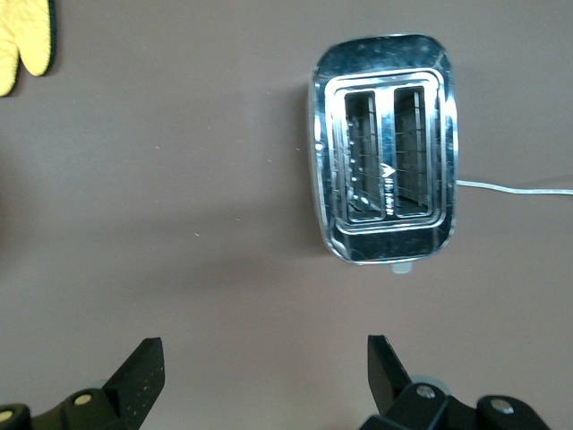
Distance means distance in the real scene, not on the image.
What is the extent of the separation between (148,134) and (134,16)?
17.6cm

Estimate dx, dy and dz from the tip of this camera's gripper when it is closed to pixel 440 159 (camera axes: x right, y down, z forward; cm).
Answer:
(17.6, -12.2, 21.3)

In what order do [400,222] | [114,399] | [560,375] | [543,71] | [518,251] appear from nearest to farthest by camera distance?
1. [114,399]
2. [400,222]
3. [543,71]
4. [518,251]
5. [560,375]

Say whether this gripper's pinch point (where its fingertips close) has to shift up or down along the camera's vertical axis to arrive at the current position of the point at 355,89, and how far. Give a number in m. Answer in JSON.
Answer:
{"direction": "up", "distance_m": 0.192}

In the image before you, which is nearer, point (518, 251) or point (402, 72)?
point (402, 72)

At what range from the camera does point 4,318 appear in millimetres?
611

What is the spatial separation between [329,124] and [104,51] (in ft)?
1.309

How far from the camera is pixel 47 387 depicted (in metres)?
0.633

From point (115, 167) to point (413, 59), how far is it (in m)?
0.466

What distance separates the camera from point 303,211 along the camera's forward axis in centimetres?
56.6

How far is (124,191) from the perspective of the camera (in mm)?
567

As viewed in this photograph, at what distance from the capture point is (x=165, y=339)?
61.2cm

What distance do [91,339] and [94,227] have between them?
20.7 cm

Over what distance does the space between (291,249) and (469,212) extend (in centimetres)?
29.6

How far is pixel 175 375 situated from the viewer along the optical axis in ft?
2.050

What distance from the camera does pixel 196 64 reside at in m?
0.529

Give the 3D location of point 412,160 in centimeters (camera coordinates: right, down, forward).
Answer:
(15.3, -6.9, 42.9)

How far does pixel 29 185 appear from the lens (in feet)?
1.866

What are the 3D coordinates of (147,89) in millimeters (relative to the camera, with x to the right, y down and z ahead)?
(-221, -199, 538)

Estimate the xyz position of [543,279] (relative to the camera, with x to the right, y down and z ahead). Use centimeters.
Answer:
(42.9, 10.7, 57.7)

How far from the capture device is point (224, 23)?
0.518 metres

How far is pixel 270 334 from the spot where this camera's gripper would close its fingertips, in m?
0.467

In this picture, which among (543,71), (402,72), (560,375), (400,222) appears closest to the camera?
(402,72)

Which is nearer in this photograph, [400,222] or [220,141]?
[400,222]

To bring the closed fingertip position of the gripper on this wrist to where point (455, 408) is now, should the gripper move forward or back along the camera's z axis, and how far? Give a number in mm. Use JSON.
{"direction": "back", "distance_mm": 62}

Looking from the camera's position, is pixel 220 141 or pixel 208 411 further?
pixel 208 411

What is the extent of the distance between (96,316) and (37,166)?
27.3 cm
